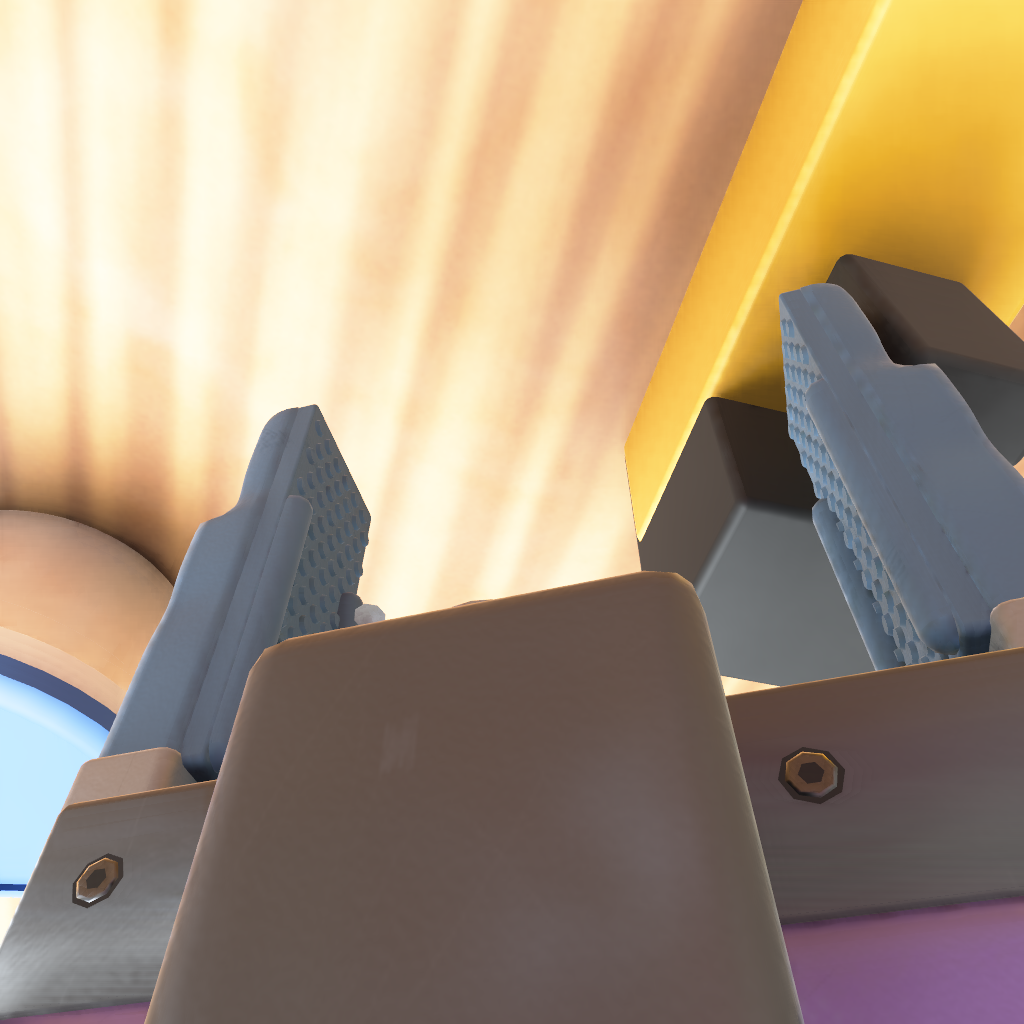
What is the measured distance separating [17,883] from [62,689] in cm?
9.3

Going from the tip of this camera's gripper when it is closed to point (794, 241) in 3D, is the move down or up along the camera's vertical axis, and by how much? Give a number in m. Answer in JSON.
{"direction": "up", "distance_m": 0.031}

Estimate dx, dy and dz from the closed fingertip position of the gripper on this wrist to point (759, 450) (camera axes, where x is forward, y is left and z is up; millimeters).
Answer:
(7, -39, -6)

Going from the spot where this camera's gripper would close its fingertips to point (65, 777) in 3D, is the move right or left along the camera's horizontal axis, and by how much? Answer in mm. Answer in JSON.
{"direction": "left", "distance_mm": 121}

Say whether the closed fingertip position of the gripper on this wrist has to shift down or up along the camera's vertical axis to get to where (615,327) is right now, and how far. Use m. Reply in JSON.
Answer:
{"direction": "up", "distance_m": 0.028}

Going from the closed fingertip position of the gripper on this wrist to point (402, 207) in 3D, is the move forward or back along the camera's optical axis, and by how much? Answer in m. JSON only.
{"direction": "forward", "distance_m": 0.037}

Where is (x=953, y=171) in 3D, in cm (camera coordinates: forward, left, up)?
(14.8, -7.6, 5.8)

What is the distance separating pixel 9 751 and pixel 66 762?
13 mm

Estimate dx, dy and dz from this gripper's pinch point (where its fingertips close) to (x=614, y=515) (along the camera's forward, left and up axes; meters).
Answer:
(0.092, -0.022, -0.019)

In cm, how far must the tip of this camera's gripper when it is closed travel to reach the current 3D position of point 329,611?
5.3

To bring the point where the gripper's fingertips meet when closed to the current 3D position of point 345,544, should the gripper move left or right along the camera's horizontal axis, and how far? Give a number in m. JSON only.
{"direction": "left", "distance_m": 0.038}

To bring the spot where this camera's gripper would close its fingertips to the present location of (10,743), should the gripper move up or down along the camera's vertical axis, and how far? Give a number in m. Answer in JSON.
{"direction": "down", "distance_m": 0.074}

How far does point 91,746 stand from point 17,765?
2.6cm

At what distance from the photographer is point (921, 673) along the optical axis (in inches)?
2.75

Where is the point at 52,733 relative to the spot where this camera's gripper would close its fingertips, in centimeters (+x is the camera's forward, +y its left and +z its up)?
(4.8, 11.7, -7.0)

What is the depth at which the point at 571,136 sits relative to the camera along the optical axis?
0.18m

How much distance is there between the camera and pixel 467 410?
22.7cm

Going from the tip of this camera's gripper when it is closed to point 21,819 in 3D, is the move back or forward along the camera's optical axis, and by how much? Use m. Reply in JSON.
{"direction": "forward", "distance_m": 0.076}

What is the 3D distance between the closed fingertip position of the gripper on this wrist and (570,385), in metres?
0.07

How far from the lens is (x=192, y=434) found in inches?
9.19
